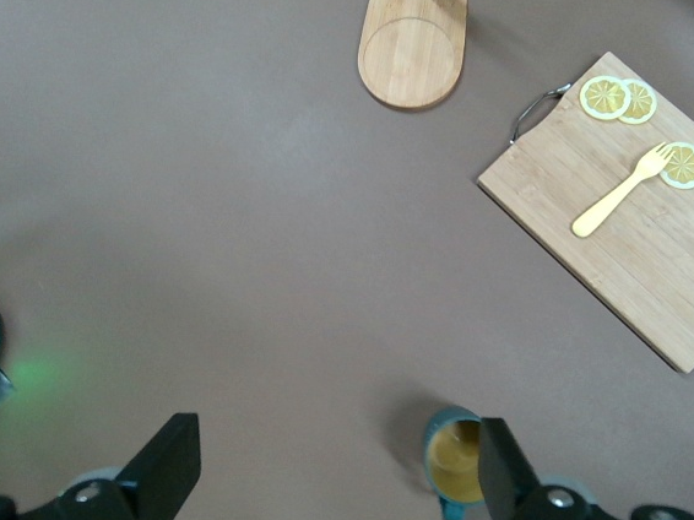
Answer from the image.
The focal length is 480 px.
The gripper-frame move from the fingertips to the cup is 4.1 inches to the right, 7.2 inches down and 12.7 inches forward.
